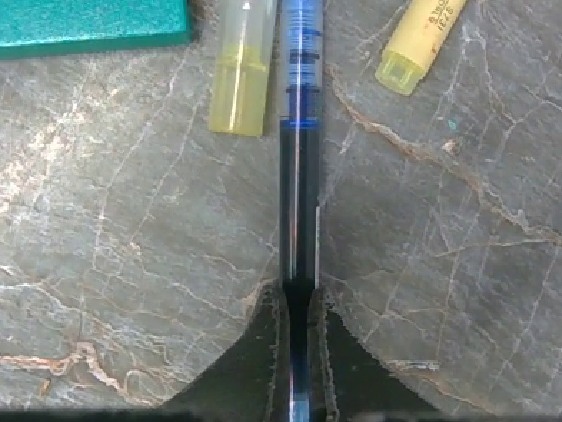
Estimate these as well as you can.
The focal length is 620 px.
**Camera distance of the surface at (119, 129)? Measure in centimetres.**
Somewhere near 14.8 centimetres.

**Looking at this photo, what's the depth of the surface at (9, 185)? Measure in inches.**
Somewhere near 5.8 inches.

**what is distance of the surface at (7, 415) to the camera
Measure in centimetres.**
3.5 centimetres, roughly.

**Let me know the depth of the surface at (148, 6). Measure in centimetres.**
It's about 13.3 centimetres away.

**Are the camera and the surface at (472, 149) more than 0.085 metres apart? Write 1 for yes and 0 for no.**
1

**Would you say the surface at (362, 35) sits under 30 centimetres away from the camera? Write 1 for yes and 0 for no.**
1

